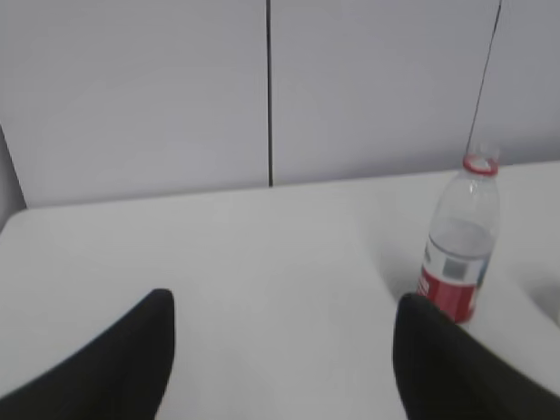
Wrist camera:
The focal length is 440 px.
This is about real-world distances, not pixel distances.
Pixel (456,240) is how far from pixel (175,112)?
42.8 centimetres
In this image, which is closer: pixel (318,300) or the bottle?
The bottle
